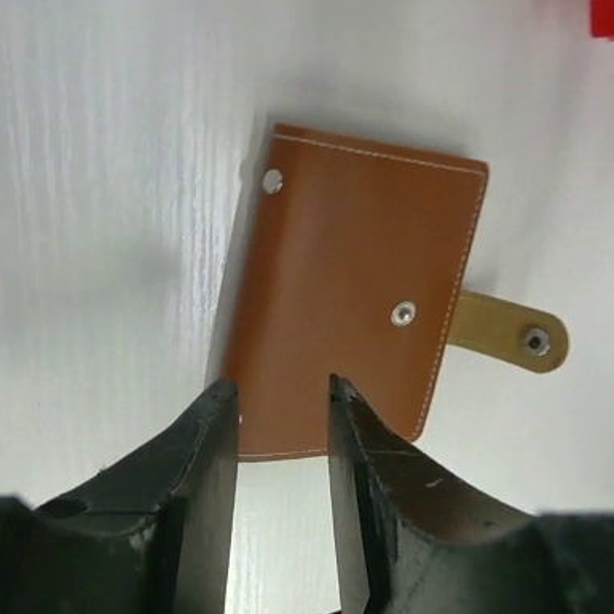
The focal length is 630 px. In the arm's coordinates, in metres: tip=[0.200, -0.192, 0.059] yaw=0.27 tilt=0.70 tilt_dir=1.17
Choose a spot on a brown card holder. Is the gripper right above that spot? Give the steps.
Brown card holder: at (356, 260)
Where the gripper would land: (211, 331)
Offset right in the picture ≈ 0.043 m
Offset up in the picture ≈ 0.020 m
Picture right, in the arm's axes = (cos(yaw), sin(yaw)) = (cos(0.27), sin(0.27)) = (0.964, 0.267)
Picture up, in the arm's axes = (-sin(yaw), cos(yaw)) = (-0.267, 0.964)
Move = offset right × picture right + offset up × picture up = 0.043 × (0.964, 0.267) + 0.020 × (-0.267, 0.964) = (0.036, 0.031) m
Goal = tip + move = (0.200, -0.192) + (0.036, 0.031) = (0.236, -0.161) m
Distance to move = √(0.036² + 0.031²) = 0.048 m
Lined up (within 0.02 m)? 0.048 ≥ 0.02, so no
